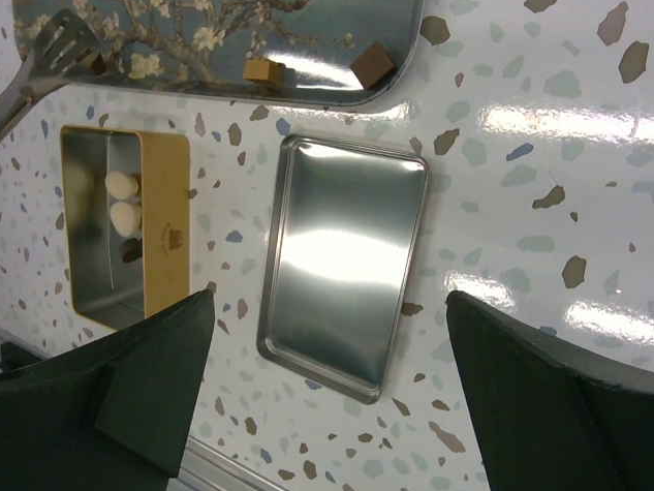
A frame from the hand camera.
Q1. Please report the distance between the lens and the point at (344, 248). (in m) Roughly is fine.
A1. 0.31

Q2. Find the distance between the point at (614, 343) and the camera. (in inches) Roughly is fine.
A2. 9

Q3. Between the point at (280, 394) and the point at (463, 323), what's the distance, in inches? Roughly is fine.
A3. 11

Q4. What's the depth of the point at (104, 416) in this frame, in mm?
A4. 79

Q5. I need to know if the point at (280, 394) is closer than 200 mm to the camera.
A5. No.

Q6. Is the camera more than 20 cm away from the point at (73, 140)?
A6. Yes.

